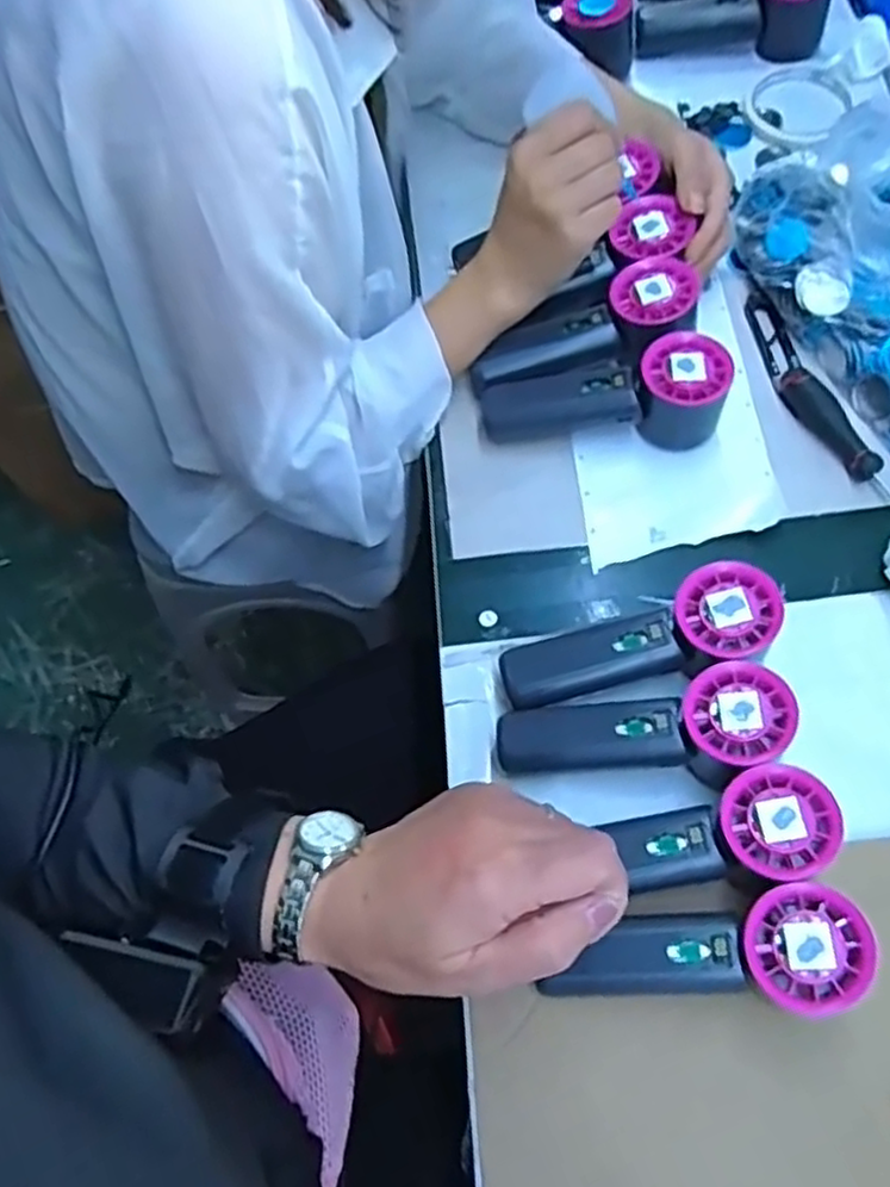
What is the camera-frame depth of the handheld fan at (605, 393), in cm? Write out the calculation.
Edge pixels: (484, 393), (728, 393)
True span across the view ≈ 16.0 cm
Apparent span = 728 − 484 = 244 px
Focal length ≈ 810 px
Depth = focal length × true span / apparent span = 810 × 16.0 / 244 = 53.1 cm
